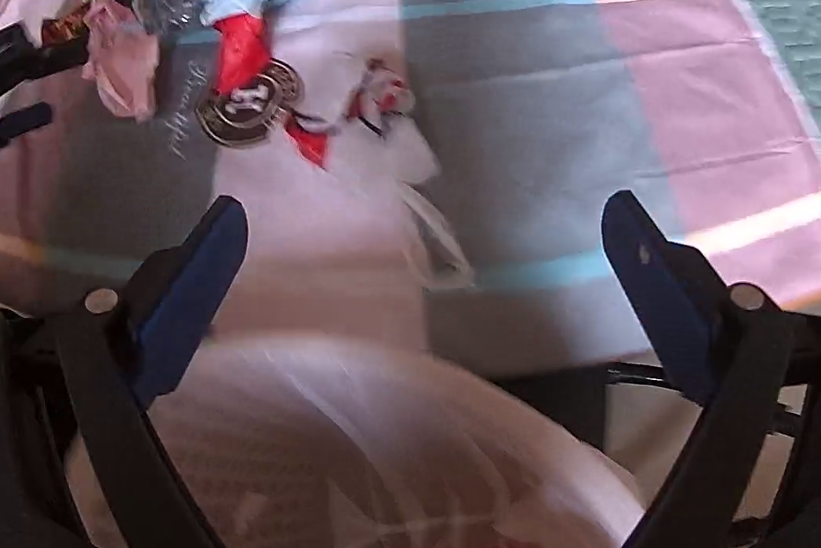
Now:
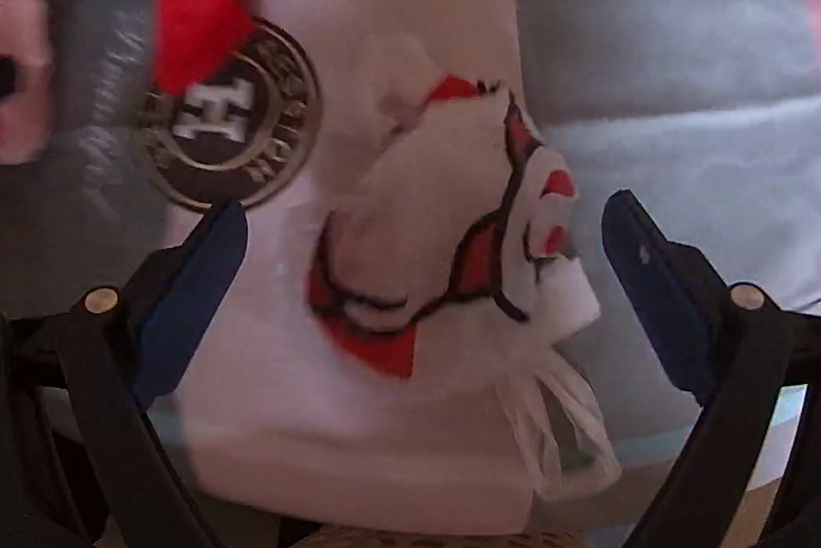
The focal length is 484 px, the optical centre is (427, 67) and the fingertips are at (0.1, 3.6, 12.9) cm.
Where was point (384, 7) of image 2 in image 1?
[335, 47]
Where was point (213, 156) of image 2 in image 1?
[245, 119]
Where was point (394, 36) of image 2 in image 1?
[339, 60]
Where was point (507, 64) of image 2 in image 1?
[398, 65]
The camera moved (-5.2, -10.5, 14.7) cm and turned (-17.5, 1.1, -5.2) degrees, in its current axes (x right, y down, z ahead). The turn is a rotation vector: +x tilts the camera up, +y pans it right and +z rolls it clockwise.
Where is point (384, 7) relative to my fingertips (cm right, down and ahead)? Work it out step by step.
Match in image 1: (335, 47)
Lens distortion: small
Corrected for the turn = (335, 47) rotated by (17.5, -1.1, 5.2) degrees = (328, -118)
Disparity in y = -118 - 7 = -125 px
Pixels from centre = -118 - 67 = -185 px
Depth = (focal length · move down - pixels from centre · move ahead) / disparity = (484 · (-10.5) - (-185) · 14.7) / (-125) = (-5082 - (-2719.5)) / (-125) = -2362.5 / (-125) = 18.9 cm
Right of the camera = (x - centre x) · depth / focal length = (384 - 427) · 18.9 / 484 = -1.7 cm
Down from the camera = (y - centre y) · depth / focal length = (7 - 67) · 18.9 / 484 = -2.3 cm
From the fingertips = (right, down, depth) - fingertips = (-1.7, -2.3, 18.9) - (0.1, 3.6, 12.9) = (-1.8, -5.9, 6.0) cm
Between the fingers? no
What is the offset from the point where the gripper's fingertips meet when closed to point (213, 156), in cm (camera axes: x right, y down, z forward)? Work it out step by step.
Match in image 1: (245, 119)
Lens distortion: large, but it has little effect on this depth
Corrected for the turn = (245, 119) rotated by (17.5, -1.1, 5.2) degrees = (233, -48)
Disparity in y = -48 - 156 = -204 px
Pixels from centre = -48 - 67 = -115 px
Depth = (focal length · move down - pixels from centre · move ahead) / disparity = (484 · (-10.5) - (-115) · 14.7) / (-204) = (-5082 - (-1690.5)) / (-204) = -3391.5 / (-204) = 16.6 cm
Right of the camera ≈ -8.0 cm
Down from the camera ≈ 3.3 cm
From the fingertips = (right, down, depth) - fingertips = (-8.0, 3.3, 16.6) - (0.1, 3.6, 12.9) = (-8.1, -0.3, 3.7) cm
Between the fingers? no
